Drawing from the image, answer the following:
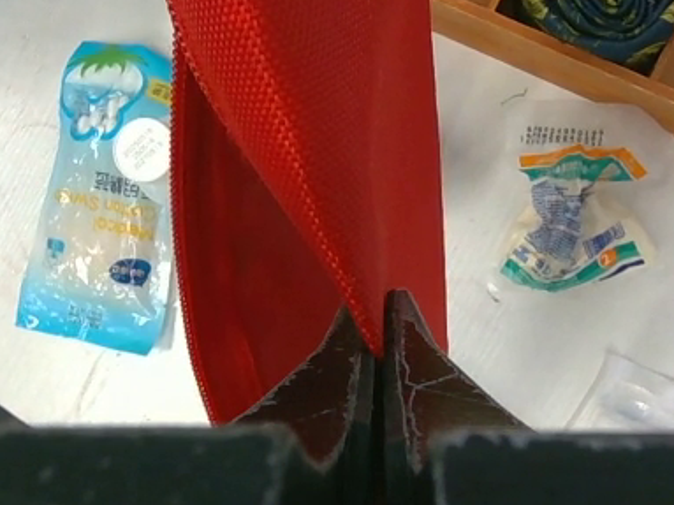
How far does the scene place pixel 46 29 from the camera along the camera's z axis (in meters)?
0.421

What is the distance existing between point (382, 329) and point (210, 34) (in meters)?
0.055

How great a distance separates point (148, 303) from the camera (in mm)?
395

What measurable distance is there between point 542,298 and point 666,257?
2.67 inches

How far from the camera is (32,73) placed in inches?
16.62

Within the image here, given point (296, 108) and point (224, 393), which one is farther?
point (224, 393)

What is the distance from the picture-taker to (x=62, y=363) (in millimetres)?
413

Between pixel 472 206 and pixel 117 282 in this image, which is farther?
pixel 117 282

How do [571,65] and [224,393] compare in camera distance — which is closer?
[224,393]

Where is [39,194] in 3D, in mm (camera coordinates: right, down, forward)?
(-175, -35, 419)

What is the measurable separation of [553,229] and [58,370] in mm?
291

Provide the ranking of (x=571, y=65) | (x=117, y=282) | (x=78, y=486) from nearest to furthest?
(x=78, y=486)
(x=571, y=65)
(x=117, y=282)

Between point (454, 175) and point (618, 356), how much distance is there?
0.129m

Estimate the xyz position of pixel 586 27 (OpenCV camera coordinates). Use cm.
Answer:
(11.9, -10.7, 31.3)

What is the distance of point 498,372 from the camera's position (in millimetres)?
365

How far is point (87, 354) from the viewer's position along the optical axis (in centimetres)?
41.0

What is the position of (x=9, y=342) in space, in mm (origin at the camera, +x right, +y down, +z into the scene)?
(-191, 52, 419)

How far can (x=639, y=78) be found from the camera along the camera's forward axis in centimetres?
31.1

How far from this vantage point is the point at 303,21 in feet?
0.312

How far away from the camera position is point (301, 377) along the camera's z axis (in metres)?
0.097

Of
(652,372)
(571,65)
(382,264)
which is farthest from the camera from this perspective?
(652,372)

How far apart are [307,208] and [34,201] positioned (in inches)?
14.43

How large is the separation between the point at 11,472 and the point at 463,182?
1.152 feet
